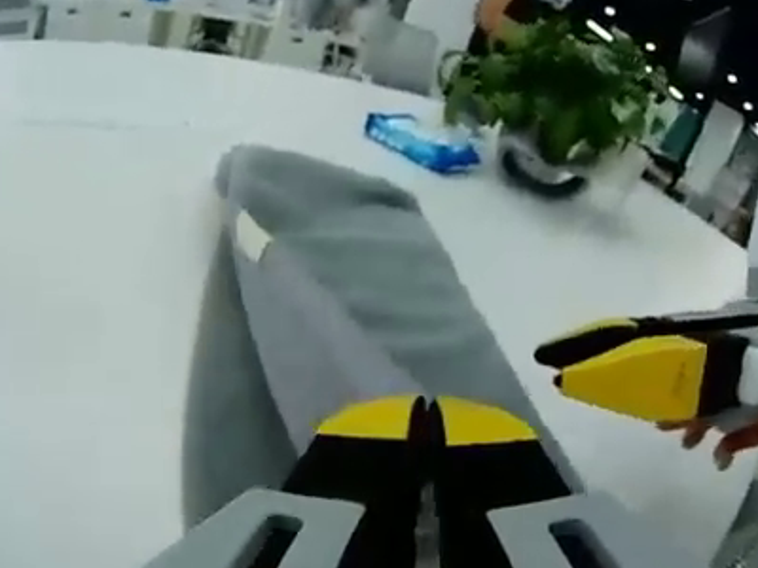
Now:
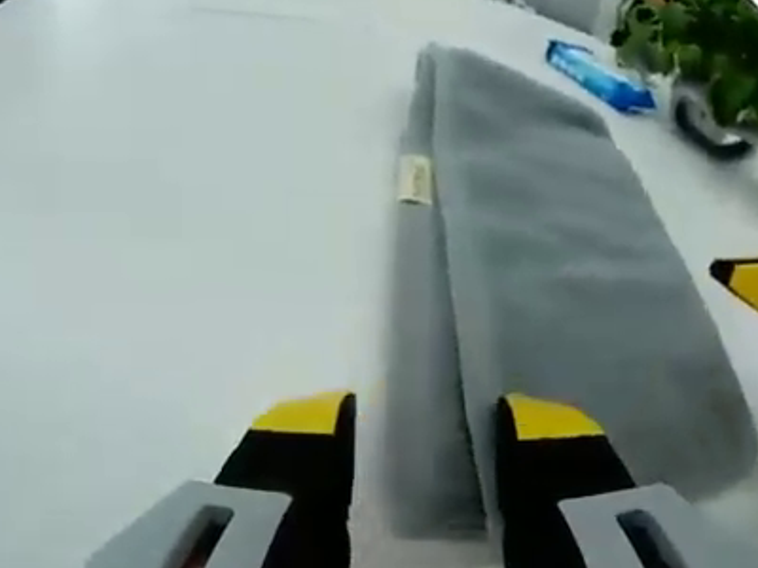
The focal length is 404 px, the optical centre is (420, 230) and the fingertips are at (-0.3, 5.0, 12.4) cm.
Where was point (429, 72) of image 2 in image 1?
[225, 175]
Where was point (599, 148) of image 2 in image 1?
[401, 223]
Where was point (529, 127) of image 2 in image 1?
[328, 212]
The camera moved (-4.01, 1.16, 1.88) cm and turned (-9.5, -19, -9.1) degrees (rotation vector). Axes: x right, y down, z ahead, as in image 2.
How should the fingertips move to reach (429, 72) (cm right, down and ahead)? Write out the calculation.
Match in image 1: (225, 175)
Lens distortion: too large to triangulate
Depth by eye ≈ 26.9 cm
Right of the camera ≈ 0.6 cm
Down from the camera ≈ -11.1 cm
From the fingertips = (right, down, depth) − fingertips = (0.6, -11.1, 26.9) − (-0.3, 5.0, 12.4) = (0.9, -16.1, 14.5) cm
Would closing now pinch that exact spot? no
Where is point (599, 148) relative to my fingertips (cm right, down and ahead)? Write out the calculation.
Match in image 1: (401, 223)
Lens distortion: too large to triangulate
Depth by eye ≈ 28.9 cm
Right of the camera ≈ 14.0 cm
Down from the camera ≈ -6.4 cm
From the fingertips = (right, down, depth) − fingertips = (14.0, -6.4, 28.9) − (-0.3, 5.0, 12.4) = (14.3, -11.4, 16.5) cm
Would closing now pinch that exact spot? no
